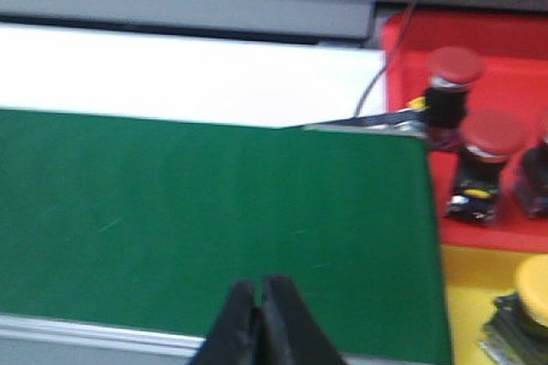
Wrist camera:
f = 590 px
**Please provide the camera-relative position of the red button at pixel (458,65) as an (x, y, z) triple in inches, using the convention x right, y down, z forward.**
(5.4, -2.6, 15.9)

